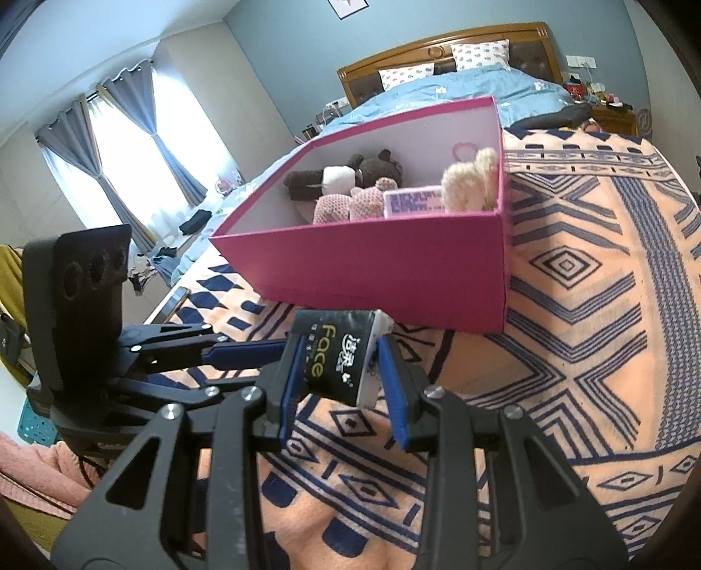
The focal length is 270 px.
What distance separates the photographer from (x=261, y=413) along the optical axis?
0.074 metres

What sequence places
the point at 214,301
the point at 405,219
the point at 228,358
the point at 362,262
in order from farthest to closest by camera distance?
the point at 214,301 > the point at 362,262 > the point at 228,358 > the point at 405,219

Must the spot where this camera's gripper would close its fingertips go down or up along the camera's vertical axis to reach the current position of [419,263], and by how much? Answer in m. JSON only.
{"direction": "up", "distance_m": 0.043}

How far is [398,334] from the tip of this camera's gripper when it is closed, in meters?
0.095

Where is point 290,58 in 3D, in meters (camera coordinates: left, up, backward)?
(0.479, 2.108, -1.970)

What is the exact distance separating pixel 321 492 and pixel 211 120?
272.5 cm

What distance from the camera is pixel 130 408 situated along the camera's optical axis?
0.091 metres

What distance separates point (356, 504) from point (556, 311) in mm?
194

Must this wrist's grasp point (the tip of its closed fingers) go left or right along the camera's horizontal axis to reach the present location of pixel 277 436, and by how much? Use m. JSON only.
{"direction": "left", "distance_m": 0.019}

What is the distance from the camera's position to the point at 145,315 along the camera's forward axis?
5.775 ft

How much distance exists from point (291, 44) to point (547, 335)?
2.867m

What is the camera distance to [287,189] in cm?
37.2

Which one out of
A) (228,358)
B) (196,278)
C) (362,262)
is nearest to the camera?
(228,358)

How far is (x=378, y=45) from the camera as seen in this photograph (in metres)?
1.559

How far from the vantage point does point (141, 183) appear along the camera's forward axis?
6.164 feet

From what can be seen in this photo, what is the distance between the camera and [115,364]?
0.112m

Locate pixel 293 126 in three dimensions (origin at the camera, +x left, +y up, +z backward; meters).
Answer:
(0.504, 1.631, -2.631)

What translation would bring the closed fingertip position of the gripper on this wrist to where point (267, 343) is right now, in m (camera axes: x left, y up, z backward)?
(0.045, -0.006, -0.029)

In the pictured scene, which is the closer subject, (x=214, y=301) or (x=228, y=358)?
(x=228, y=358)

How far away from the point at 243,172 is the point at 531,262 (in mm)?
2641

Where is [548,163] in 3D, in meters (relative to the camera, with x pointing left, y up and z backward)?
(-0.284, 0.151, -0.259)

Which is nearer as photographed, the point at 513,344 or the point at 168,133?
the point at 513,344

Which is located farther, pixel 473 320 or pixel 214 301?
pixel 214 301

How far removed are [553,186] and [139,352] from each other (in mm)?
420

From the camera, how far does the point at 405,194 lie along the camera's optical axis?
195 mm

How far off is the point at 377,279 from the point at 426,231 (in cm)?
6.2

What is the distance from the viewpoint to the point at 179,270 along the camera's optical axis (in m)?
1.047
